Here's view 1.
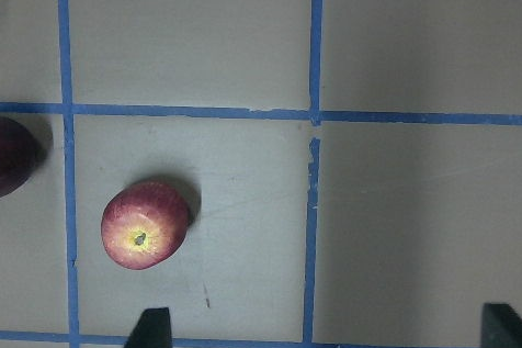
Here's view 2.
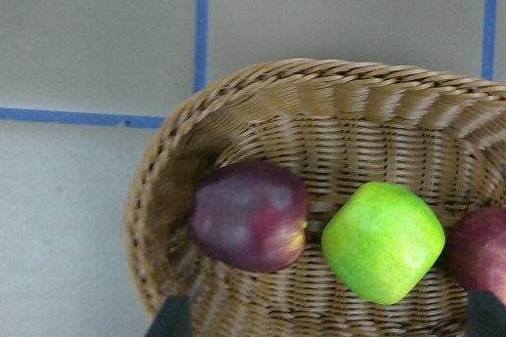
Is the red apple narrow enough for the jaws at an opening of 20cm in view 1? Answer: yep
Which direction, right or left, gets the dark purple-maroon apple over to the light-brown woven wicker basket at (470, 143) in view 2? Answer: right
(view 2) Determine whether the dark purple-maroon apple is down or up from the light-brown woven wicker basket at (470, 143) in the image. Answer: down
